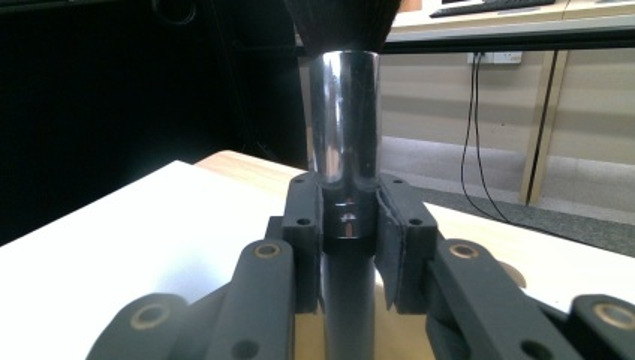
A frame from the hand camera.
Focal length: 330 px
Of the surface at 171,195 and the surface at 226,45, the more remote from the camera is the surface at 226,45.
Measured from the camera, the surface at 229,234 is 0.385 m away.
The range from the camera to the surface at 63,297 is 0.337 m.
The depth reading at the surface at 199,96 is 1.437 m.
